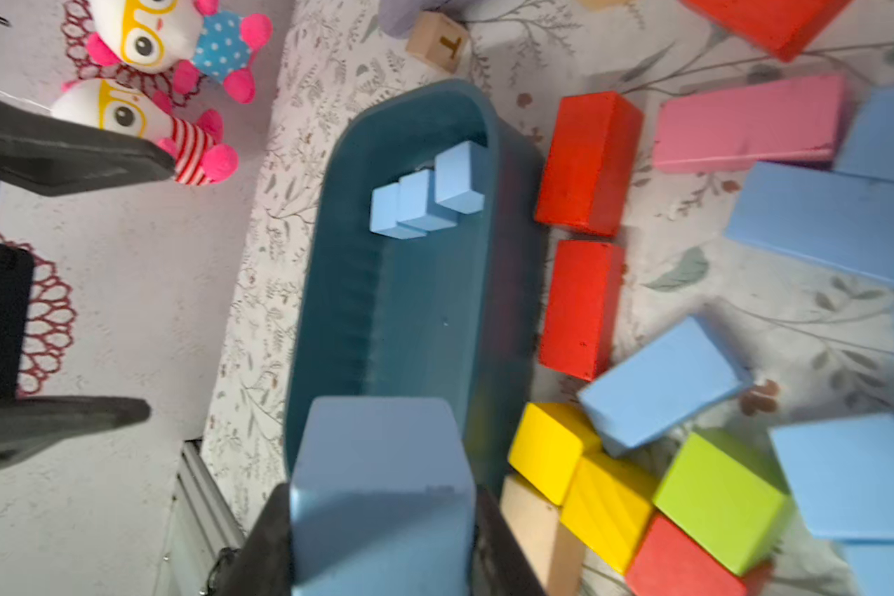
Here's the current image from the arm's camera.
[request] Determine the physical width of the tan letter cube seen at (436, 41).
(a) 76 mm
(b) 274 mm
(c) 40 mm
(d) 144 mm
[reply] c
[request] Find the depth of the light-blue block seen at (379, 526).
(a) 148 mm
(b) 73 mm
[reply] b
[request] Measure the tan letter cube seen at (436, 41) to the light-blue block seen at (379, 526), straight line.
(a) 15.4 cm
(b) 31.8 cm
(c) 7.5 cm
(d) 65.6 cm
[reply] b
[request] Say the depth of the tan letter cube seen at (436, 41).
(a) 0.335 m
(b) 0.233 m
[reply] a
